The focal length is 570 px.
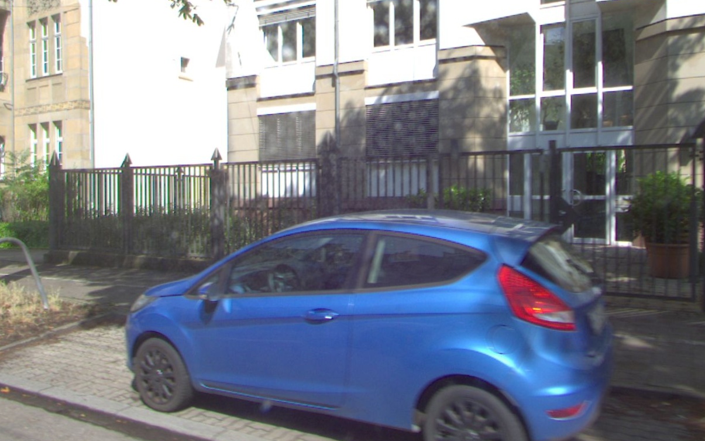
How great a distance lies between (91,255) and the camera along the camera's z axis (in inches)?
485

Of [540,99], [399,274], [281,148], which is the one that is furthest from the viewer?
[281,148]

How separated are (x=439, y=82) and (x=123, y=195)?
802 cm

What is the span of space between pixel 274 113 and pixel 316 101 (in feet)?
5.16

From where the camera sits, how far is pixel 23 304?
7790mm

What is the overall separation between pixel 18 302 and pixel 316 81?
10606 millimetres

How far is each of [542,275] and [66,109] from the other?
2306 centimetres

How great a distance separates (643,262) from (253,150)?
448 inches

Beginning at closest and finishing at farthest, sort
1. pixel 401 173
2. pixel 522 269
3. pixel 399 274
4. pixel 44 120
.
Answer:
pixel 522 269 < pixel 399 274 < pixel 401 173 < pixel 44 120

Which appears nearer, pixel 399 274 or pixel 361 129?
pixel 399 274

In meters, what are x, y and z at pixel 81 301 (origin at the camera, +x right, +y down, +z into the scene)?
(-3.81, 1.09, 8.12)

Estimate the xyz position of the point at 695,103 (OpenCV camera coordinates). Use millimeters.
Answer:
(7111, -2330, 11811)

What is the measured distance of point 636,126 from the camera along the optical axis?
12829 millimetres

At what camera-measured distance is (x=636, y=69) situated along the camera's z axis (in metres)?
12.8

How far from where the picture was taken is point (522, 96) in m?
14.1

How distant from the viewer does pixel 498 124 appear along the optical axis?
14.3m

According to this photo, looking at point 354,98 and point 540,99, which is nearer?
point 540,99

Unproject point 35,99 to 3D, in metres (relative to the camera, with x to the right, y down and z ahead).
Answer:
(-12.91, -4.72, 23.26)

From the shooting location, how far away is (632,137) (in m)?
13.0

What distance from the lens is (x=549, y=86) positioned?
1492cm

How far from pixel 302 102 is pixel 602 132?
809cm

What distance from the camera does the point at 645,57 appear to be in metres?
12.6

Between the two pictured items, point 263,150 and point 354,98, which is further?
point 263,150
